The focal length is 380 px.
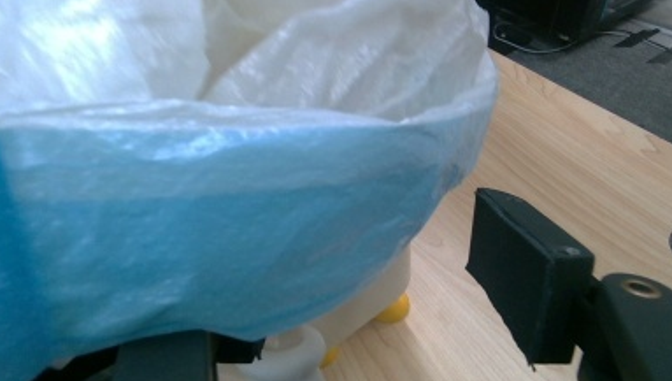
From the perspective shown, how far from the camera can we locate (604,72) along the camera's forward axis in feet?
4.417

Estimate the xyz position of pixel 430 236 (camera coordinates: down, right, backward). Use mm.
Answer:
(44, 91, -364)

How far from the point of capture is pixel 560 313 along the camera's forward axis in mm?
67

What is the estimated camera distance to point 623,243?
1.038 ft

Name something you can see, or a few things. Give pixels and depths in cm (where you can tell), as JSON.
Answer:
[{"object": "table", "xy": [576, 150], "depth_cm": 38.7}, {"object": "cream bin", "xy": [364, 290]}, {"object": "bag", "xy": [223, 213]}]

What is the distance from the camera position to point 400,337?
31.3 cm

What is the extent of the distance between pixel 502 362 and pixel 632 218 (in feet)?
0.586

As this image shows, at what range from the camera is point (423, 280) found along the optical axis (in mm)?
339

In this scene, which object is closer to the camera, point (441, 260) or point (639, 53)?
point (441, 260)

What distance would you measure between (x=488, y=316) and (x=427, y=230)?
9.6cm

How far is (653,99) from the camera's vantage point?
1224 millimetres

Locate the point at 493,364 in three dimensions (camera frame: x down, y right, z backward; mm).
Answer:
(133, 121, -285)

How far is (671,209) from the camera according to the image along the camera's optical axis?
0.325m

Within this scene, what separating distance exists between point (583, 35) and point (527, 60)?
0.204 meters

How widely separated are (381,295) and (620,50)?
167.1cm

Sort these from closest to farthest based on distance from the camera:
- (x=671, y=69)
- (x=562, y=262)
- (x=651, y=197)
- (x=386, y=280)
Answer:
(x=562, y=262)
(x=386, y=280)
(x=651, y=197)
(x=671, y=69)

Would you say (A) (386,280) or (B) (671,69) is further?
(B) (671,69)

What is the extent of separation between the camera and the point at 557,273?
0.066m
